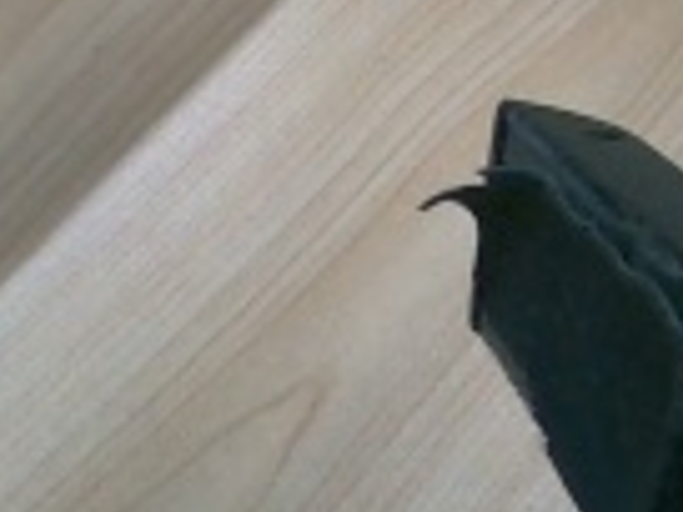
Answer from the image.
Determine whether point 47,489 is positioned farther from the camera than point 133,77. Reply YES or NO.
NO

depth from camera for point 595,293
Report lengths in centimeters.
around 9.5 centimetres

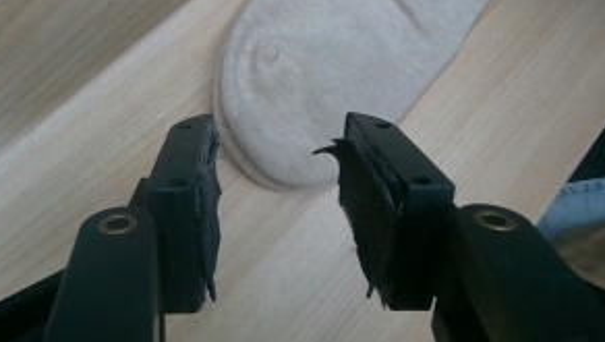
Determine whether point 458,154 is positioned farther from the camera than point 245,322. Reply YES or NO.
YES

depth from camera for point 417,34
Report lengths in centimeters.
around 21.1 centimetres

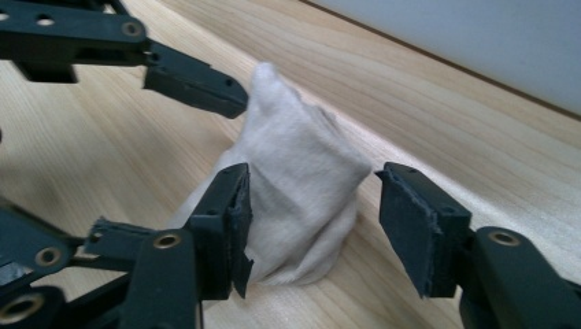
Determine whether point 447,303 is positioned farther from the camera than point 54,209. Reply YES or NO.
NO

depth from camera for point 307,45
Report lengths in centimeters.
around 16.2 centimetres

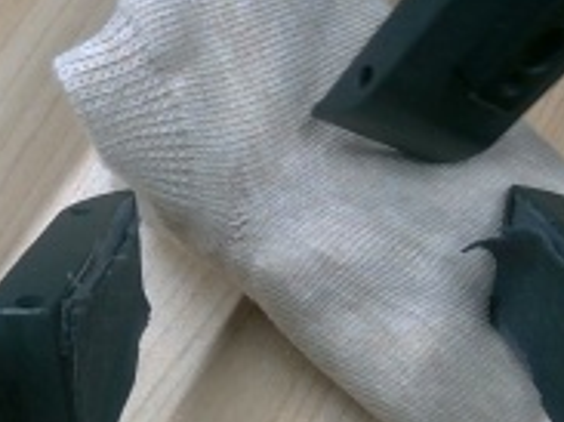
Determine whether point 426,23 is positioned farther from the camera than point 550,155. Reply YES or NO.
NO

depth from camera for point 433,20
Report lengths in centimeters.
around 8.0 centimetres

